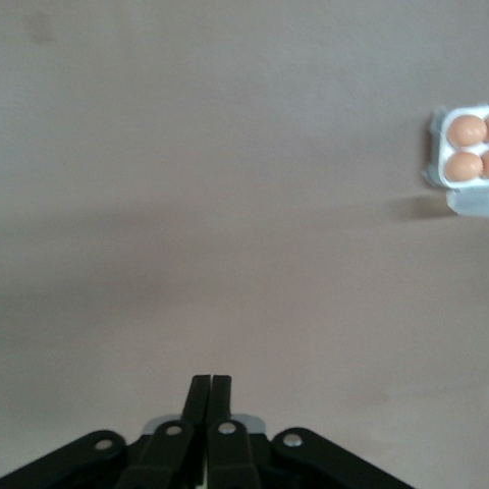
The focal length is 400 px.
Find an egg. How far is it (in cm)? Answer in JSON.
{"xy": [466, 131], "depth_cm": 47.7}
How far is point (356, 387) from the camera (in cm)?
63.5
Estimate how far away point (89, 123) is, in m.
0.489
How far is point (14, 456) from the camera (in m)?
0.622
